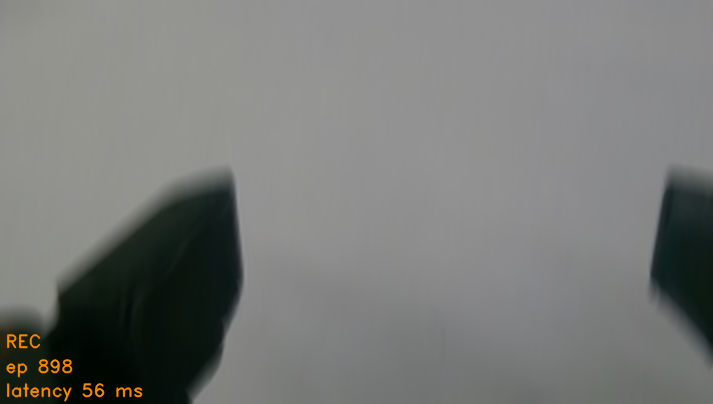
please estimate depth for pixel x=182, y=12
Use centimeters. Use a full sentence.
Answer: Relative to the camera, pixel x=182, y=12 sits at a depth of 26.9 cm.
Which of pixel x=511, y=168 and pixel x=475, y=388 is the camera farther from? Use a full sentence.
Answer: Of pixel x=511, y=168 and pixel x=475, y=388, the one farther from the camera is pixel x=511, y=168.
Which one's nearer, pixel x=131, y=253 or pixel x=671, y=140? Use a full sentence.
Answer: Looking at pixel x=131, y=253 and pixel x=671, y=140, the camera sits closer to pixel x=131, y=253.
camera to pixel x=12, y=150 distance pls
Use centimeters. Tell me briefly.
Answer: The camera's distance to pixel x=12, y=150 comes out to 21.1 cm.
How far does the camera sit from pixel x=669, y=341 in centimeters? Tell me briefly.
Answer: Along the camera's viewing axis, pixel x=669, y=341 is 12.7 cm out.
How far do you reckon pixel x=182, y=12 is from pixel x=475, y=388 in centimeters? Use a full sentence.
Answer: The segment joining pixel x=182, y=12 and pixel x=475, y=388 has a length of 23.5 cm.
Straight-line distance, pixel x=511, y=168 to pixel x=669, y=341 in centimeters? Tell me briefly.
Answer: The 3D distance between pixel x=511, y=168 and pixel x=669, y=341 comes to 7.0 cm.
